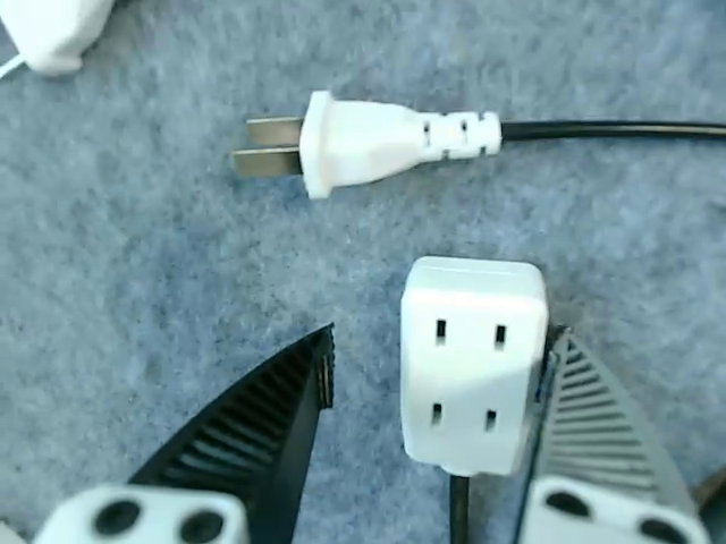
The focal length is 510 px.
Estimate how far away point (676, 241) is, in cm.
11.8
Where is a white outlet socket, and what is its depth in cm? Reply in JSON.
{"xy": [472, 375], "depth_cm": 13.0}
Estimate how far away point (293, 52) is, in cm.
12.9
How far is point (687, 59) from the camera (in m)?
0.106
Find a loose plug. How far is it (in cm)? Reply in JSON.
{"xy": [364, 141], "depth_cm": 12.0}
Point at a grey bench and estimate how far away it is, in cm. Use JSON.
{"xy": [136, 260], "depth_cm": 16.4}
